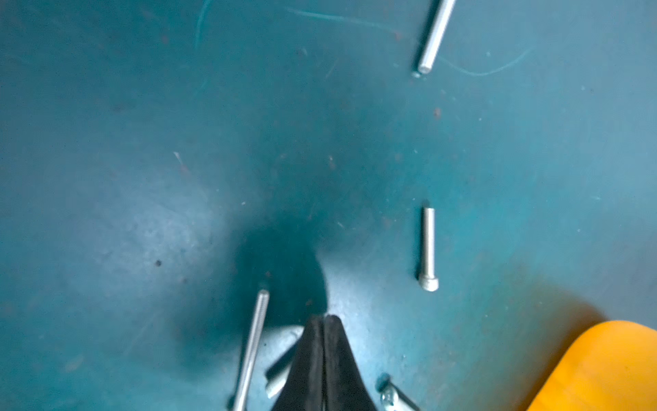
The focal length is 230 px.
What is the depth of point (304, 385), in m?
0.062
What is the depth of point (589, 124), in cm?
11.8
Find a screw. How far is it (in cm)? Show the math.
Pixel: (427, 280)
Opposite edges: (424, 207), (428, 290)
Size in the image = sqrt((428 - 424)**2 + (290 - 207)**2) = 83 px
Actual size ~ 3.5 cm
Depth = focal length * actual size / size in the image = 230 * 3.5 / 83 = 9.7 cm
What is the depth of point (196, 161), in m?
0.078
